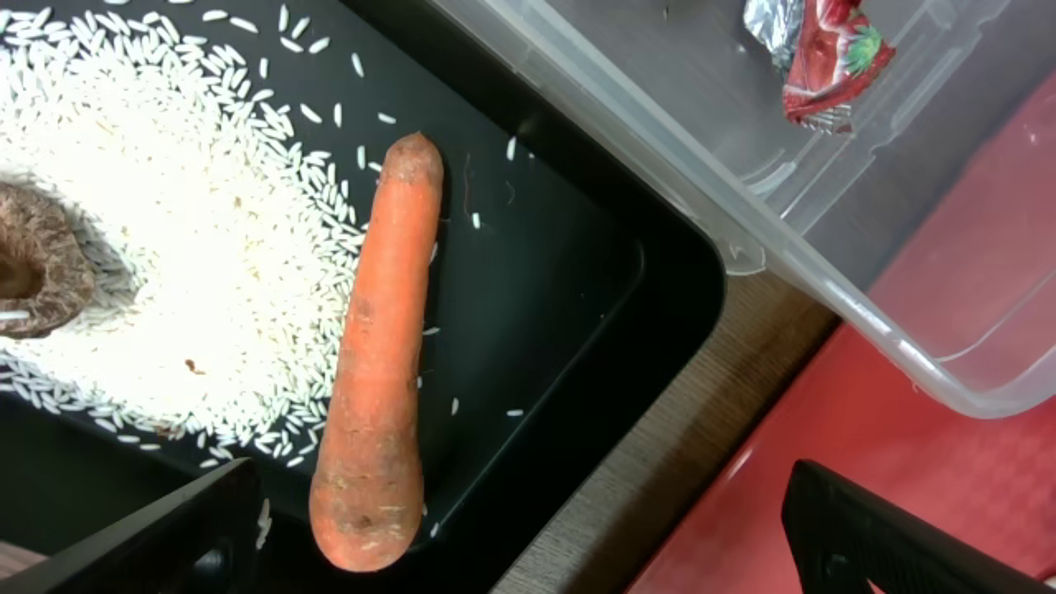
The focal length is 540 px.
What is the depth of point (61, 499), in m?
0.168
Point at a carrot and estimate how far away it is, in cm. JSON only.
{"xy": [365, 505], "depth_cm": 17.1}
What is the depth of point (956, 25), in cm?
18.6
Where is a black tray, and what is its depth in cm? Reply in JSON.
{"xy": [578, 289], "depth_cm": 19.7}
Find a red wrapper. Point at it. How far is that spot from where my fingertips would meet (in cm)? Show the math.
Where the fingertips would meet: at (524, 487), depth ≈ 9.5 cm
Red wrapper: at (845, 51), depth ≈ 15.7 cm
Ahead = object depth − fingertip depth = 15.7 − 9.5 = 6.2 cm
Right of the fingertips ≈ 9.4 cm
Down from the fingertips ≈ -10.7 cm
Straight-line distance = √(ahead² + right² + down²) = √(6.2² + 9.4² + (-10.7)²) = 15.5 cm
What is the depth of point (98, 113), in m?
0.151
